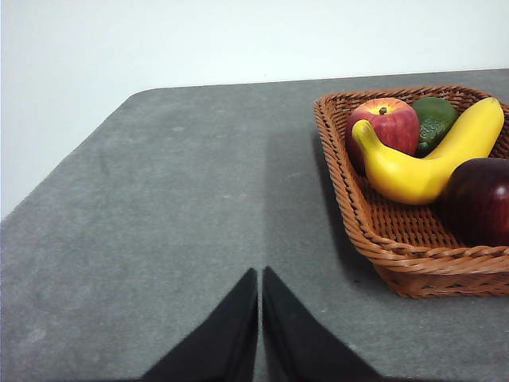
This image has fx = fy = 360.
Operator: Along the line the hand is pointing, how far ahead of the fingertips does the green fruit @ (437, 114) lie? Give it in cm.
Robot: Roughly 26.9 centimetres.
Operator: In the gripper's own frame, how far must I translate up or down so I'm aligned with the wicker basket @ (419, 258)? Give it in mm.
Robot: Move the gripper 37 millimetres down.
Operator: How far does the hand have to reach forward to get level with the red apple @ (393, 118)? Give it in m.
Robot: 0.230 metres or so.
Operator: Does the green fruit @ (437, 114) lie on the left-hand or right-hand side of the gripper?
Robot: Going by the photo, right.
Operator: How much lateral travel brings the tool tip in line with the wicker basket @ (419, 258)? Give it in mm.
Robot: 89 millimetres right.
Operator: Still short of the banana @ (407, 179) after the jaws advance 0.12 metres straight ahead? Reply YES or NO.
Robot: YES
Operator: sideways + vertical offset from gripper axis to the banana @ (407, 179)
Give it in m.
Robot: Go 0.116 metres right and 0.021 metres down.
